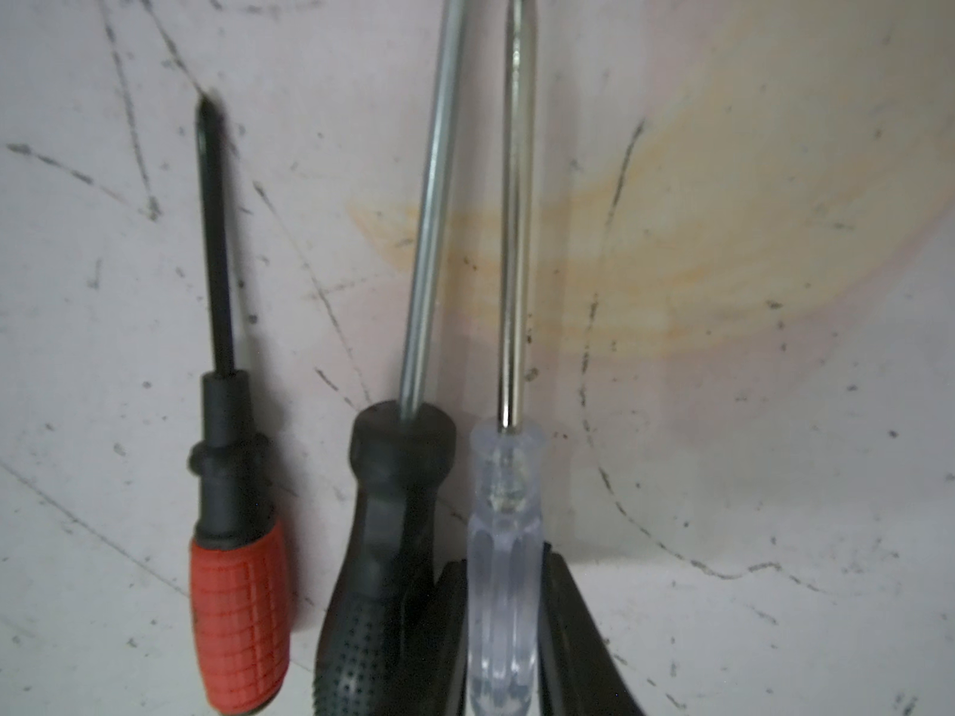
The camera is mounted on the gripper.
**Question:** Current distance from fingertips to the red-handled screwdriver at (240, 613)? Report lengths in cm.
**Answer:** Straight-line range from the fingertips to the red-handled screwdriver at (240, 613): 5.6 cm.

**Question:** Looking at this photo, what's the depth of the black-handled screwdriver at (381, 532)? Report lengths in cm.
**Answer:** The z-distance from the camera to the black-handled screwdriver at (381, 532) is 7.8 cm.

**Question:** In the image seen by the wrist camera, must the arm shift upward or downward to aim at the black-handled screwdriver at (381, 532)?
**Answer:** Pointing the TCP at the black-handled screwdriver at (381, 532) means moving it in the image up.

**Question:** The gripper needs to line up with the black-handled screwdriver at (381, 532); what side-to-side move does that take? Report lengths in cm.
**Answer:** The left-right offset of the black-handled screwdriver at (381, 532) with respect to the end effector is 2.3 cm left.

